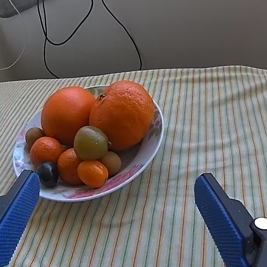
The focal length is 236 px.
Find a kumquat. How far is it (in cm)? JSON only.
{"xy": [92, 173], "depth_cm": 20.5}
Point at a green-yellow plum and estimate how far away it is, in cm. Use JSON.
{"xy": [91, 143], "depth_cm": 21.0}
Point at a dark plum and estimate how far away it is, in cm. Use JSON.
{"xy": [47, 173], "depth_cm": 21.6}
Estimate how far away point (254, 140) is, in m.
0.227
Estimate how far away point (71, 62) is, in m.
0.635
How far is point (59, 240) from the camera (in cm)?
19.3
